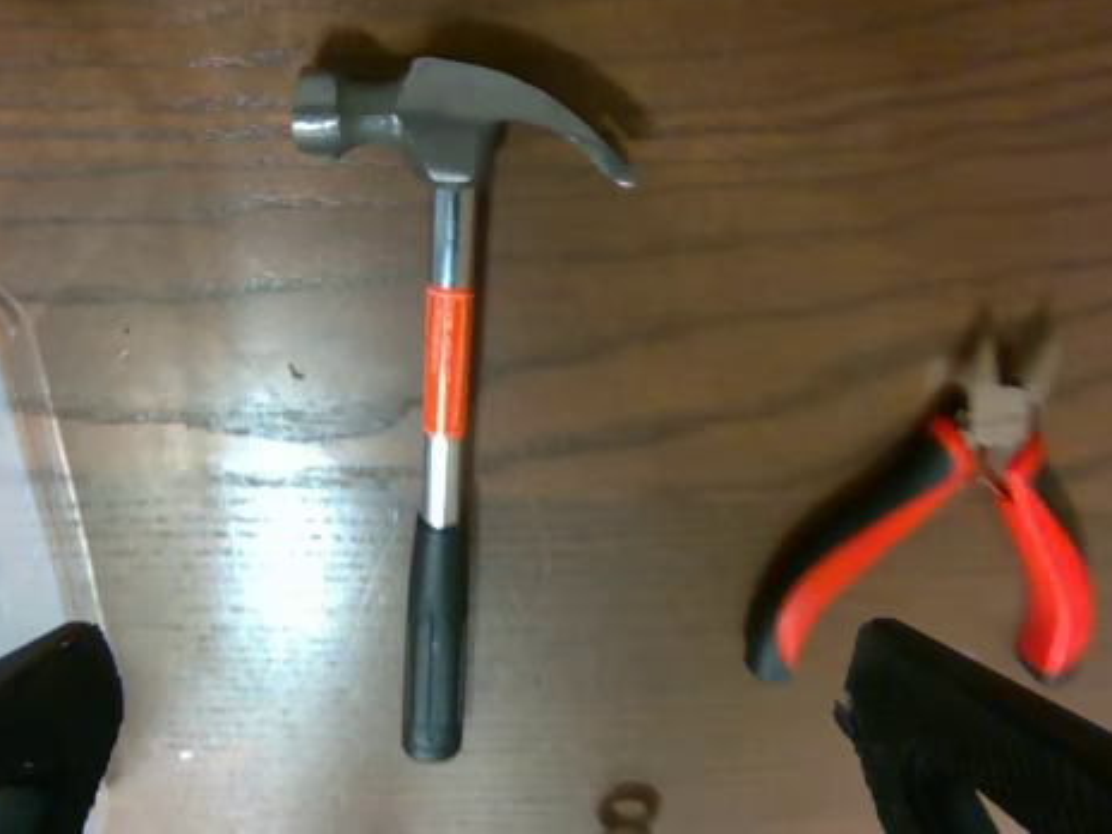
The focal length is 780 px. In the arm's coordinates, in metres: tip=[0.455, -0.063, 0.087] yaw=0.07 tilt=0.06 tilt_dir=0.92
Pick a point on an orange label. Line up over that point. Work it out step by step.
Orange label: pixel (451, 303)
Where the gripper would land: (454, 412)
Error right in the image ≈ 0.000 m
Error up in the image ≈ 0.025 m
Image right, in the arm's axes = (cos(yaw), sin(yaw)) = (cos(0.07), sin(0.07)) = (0.998, 0.070)
Image up, in the arm's axes = (-sin(yaw), cos(yaw)) = (-0.070, 0.998)
Move = error right · image right + error up · image up = 0.000 · (0.998, 0.070) + 0.025 · (-0.070, 0.998) = (-0.002, 0.025) m
Target = tip + move = (0.455, -0.063) + (-0.002, 0.025) = (0.453, -0.038) m
Length of the move = √((-0.002)² + 0.025²) = 0.025 m
Lined up before the move (within 0.02 m)? 0.025 ≥ 0.02, so no
